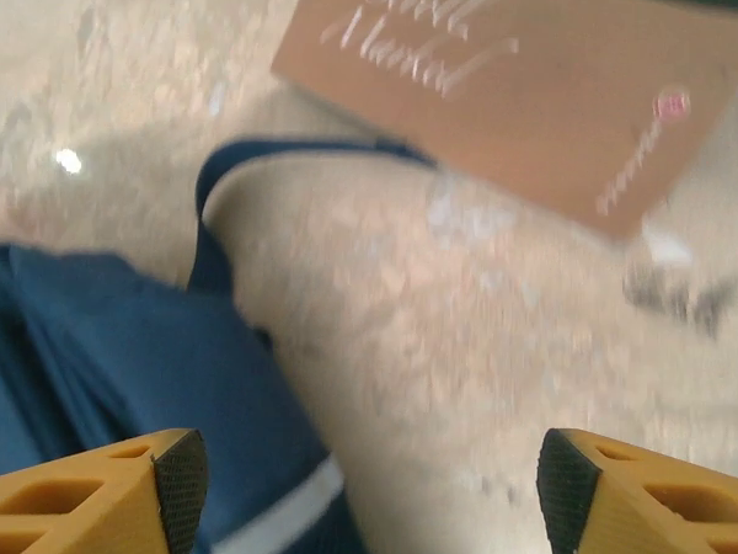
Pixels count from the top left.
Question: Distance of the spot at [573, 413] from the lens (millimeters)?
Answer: ~159 mm

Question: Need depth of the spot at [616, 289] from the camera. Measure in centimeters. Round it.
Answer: ~15 cm

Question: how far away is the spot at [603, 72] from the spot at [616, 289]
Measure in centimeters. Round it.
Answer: ~7 cm

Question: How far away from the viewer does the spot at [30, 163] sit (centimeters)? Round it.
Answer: ~27 cm

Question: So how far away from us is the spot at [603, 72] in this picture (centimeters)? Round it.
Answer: ~14 cm

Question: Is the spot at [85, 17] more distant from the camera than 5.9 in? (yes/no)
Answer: Yes

